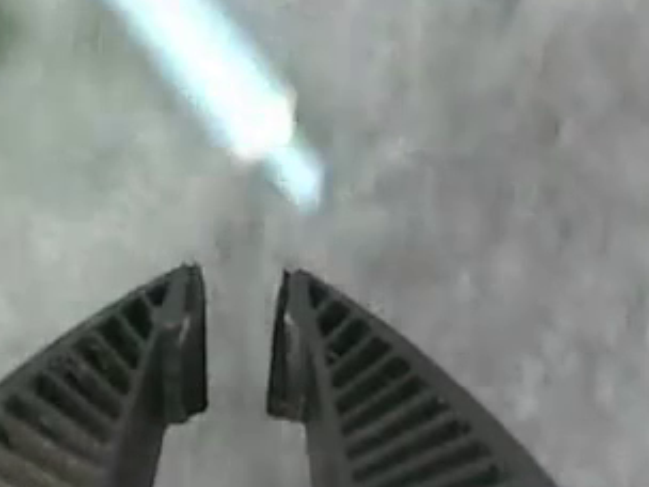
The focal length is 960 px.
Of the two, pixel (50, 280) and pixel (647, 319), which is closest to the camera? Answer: pixel (50, 280)
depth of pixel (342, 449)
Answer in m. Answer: 0.101
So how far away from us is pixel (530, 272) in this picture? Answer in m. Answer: 0.157
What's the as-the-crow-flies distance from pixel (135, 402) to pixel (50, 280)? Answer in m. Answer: 0.038
